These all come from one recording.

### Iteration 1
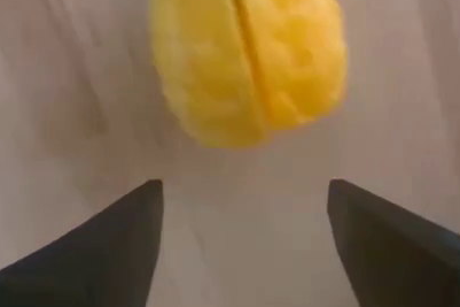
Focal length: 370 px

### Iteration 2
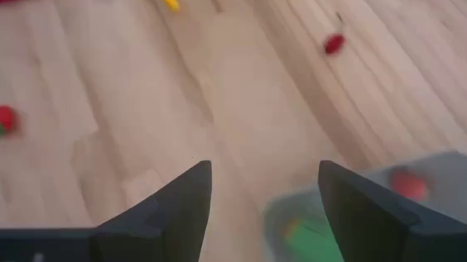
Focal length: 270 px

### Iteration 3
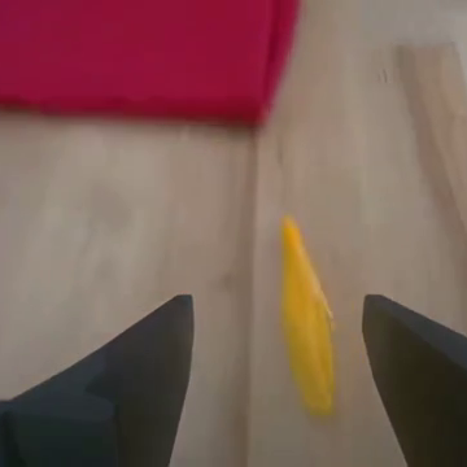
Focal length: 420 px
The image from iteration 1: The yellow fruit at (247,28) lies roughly 5 cm from the fingertips.
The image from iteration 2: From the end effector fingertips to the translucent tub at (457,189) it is 25 cm.
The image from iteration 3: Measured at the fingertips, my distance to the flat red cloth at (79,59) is 18 cm.
